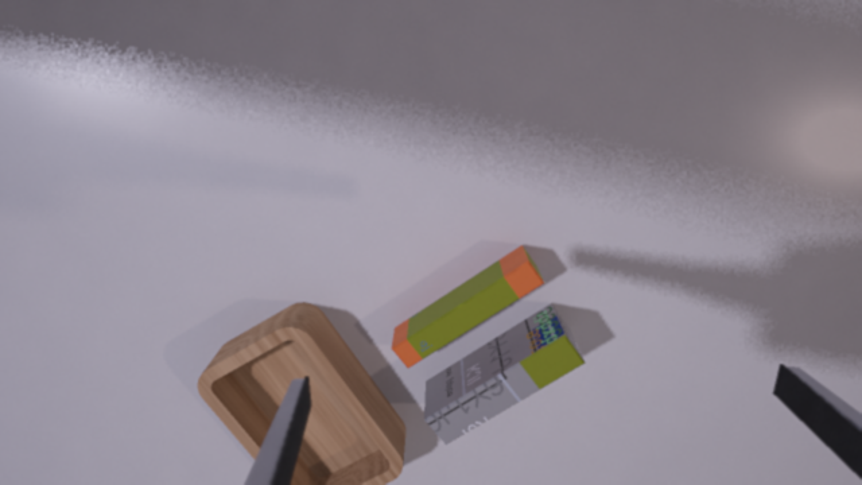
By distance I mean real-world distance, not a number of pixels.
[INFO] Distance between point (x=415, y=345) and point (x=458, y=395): 3 cm
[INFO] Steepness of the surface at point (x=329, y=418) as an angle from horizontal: 0 degrees
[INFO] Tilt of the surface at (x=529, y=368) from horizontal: 1 degree
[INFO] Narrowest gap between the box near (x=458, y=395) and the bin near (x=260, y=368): 2 cm
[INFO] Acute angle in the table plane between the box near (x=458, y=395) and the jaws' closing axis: 36 degrees
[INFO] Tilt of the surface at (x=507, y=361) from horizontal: 89 degrees
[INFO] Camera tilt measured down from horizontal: 71 degrees
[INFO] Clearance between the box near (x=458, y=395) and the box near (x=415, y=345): 2 cm
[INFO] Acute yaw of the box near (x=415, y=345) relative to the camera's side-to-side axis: 36 degrees
